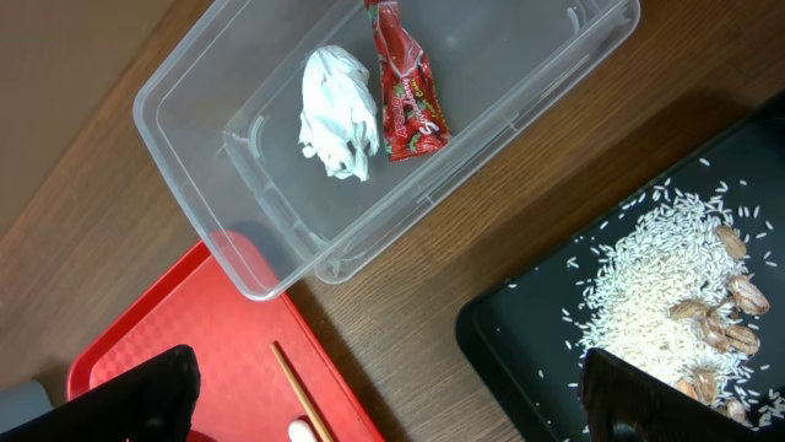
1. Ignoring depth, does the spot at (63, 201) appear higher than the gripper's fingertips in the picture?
yes
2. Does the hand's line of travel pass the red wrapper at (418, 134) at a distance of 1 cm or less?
no
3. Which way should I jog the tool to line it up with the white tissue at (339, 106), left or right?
left
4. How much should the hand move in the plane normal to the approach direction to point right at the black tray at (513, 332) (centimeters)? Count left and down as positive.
(-9.5, 13.4)
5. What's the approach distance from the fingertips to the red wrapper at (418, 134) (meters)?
0.229
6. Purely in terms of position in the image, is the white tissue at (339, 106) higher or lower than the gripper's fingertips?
higher
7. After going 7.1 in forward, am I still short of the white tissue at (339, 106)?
yes
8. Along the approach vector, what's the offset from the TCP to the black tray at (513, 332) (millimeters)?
171
